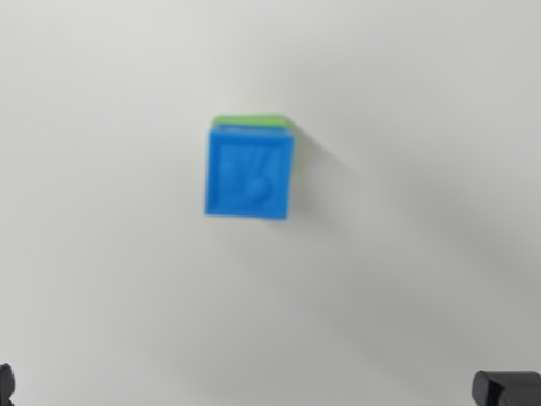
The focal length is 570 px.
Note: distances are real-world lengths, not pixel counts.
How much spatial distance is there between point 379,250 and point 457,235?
0.066 metres

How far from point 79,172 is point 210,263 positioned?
131mm

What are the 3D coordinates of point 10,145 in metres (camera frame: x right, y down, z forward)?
(-0.209, -0.046, 0.461)

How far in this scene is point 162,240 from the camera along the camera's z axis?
1.586 ft

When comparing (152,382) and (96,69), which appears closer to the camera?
(96,69)

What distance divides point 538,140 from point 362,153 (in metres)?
0.140

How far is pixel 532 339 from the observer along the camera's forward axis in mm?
513

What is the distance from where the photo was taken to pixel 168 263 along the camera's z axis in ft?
1.601

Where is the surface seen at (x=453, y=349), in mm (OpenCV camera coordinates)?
(163, 131, 514)

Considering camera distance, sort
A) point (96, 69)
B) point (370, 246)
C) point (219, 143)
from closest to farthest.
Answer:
1. point (219, 143)
2. point (96, 69)
3. point (370, 246)

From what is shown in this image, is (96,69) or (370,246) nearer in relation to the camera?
(96,69)

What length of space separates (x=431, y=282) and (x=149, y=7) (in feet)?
1.058

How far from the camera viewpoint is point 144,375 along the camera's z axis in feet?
1.673

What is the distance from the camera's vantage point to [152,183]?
0.473m

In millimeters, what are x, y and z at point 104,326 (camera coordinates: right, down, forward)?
(-146, 108, 498)

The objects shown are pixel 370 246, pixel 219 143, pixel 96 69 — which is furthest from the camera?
pixel 370 246

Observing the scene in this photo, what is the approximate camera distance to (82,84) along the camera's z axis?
1.488 feet

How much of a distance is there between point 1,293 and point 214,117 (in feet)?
0.782

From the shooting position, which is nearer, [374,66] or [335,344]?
[374,66]

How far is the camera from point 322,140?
469mm

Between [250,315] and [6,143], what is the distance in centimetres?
24.7

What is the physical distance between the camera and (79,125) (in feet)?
1.510

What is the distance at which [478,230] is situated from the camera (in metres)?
0.490
